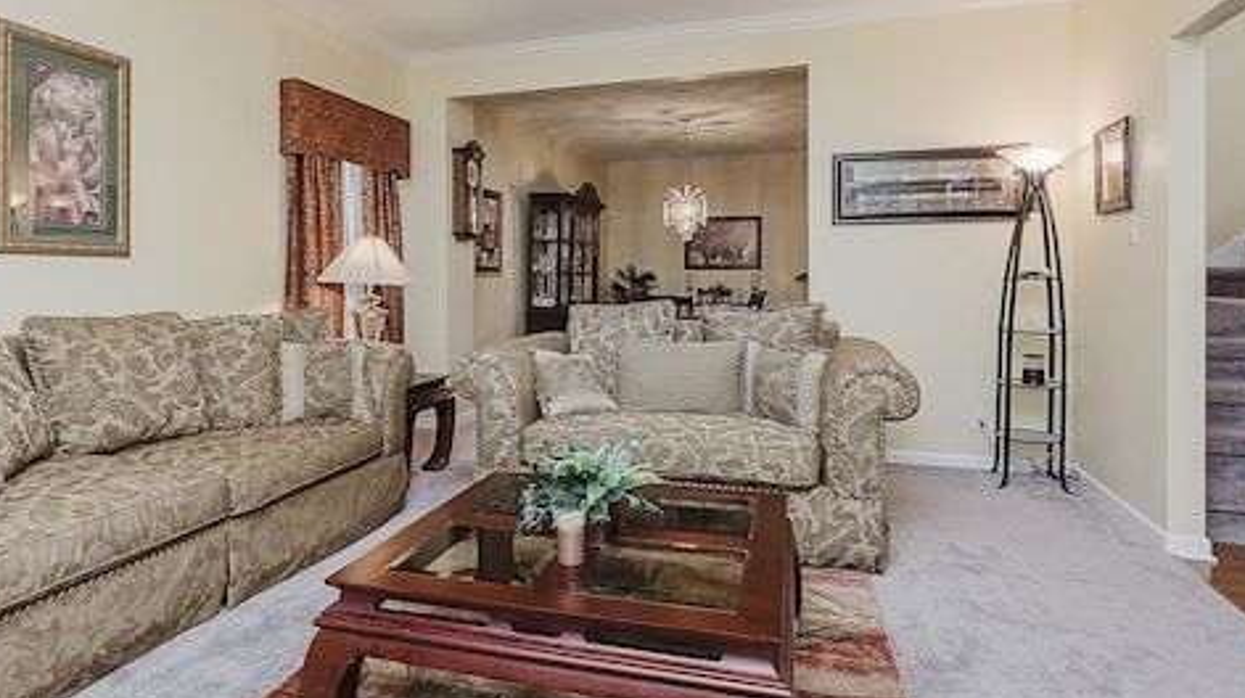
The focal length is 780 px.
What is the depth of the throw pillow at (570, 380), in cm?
348.2
